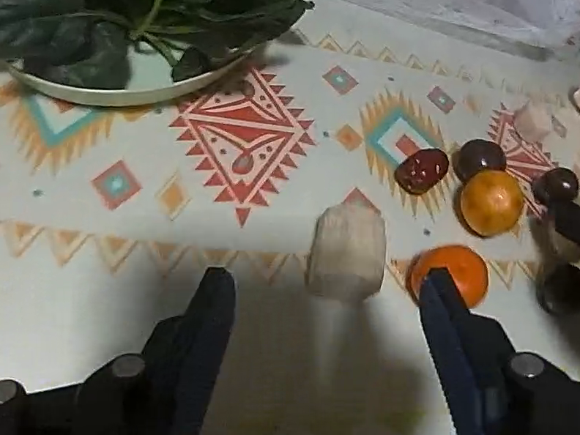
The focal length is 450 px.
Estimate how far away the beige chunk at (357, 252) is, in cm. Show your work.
Real size ≈ 2.9 cm
Endpoints: (311, 247), (385, 256)
Size in the image = √((385 − 311)² + (256 − 247)²) = 75 px
Depth = focal length × real size / size in the image = 450 × 2.9 / 75 = 17.4 cm
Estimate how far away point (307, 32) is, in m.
0.285
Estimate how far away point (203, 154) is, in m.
0.205
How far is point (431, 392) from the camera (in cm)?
17.2
